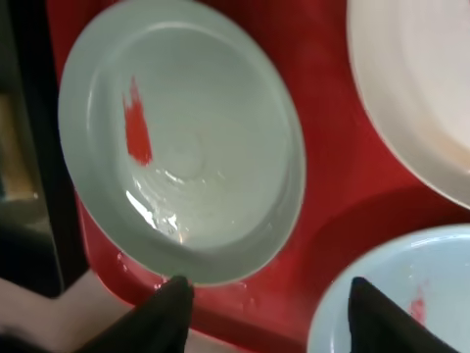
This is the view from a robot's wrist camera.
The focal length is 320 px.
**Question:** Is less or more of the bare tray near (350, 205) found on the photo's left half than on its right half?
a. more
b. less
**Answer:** b

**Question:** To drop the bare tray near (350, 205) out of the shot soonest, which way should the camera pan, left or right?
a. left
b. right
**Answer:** a

